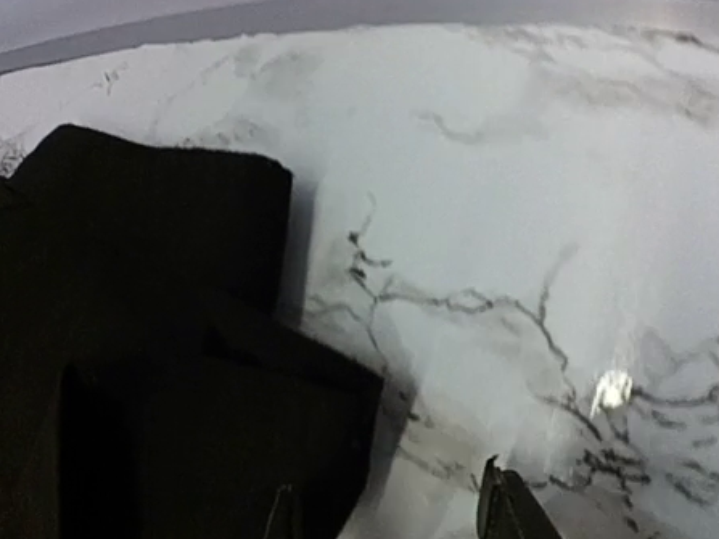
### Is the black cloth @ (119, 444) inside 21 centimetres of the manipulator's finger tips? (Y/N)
Y.

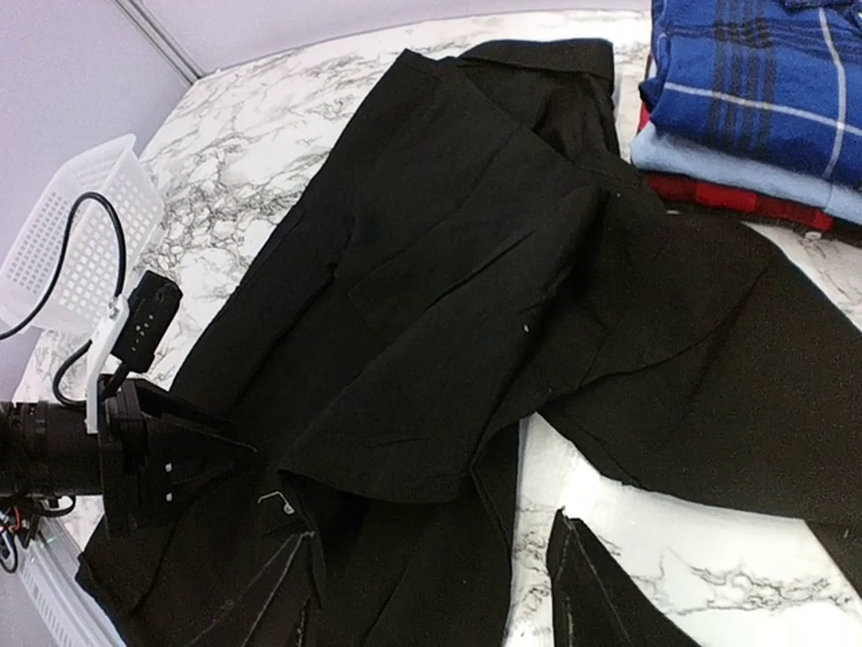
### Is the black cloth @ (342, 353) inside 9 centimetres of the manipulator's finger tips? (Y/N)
N.

